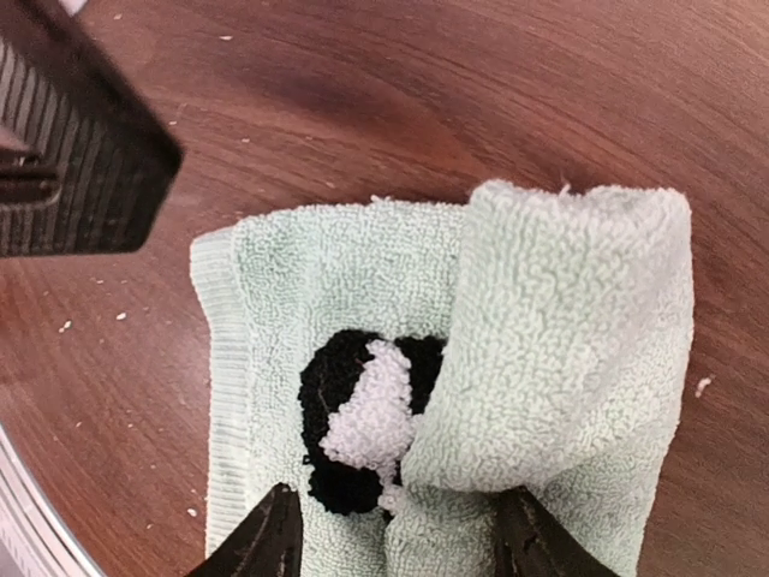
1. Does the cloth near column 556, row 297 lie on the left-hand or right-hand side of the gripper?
right
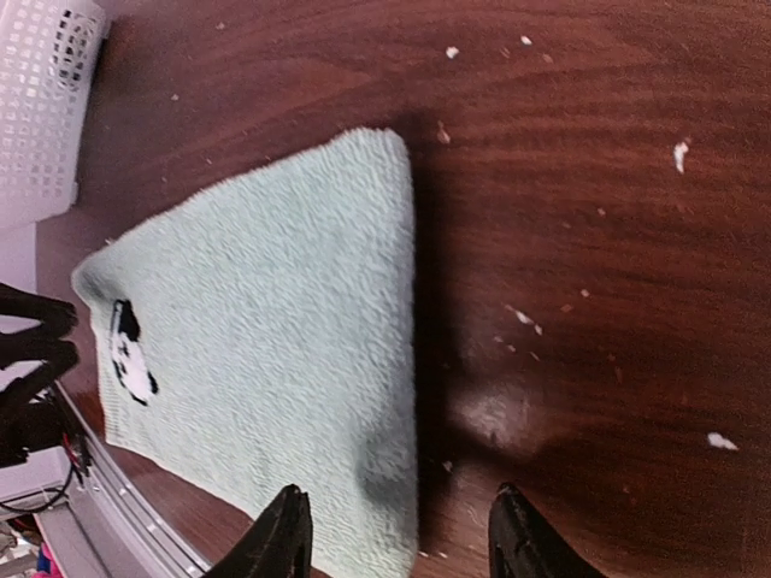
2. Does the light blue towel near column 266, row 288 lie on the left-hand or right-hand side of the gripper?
left
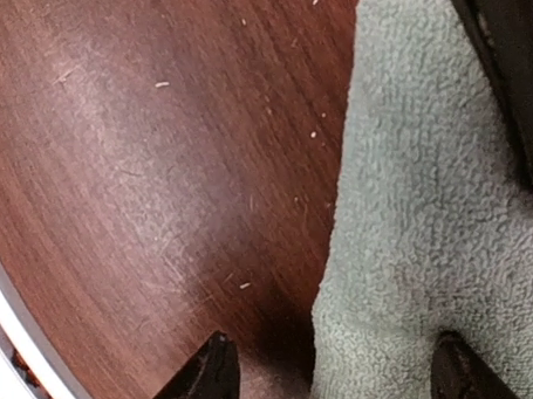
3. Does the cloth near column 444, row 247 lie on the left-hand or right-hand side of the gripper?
right
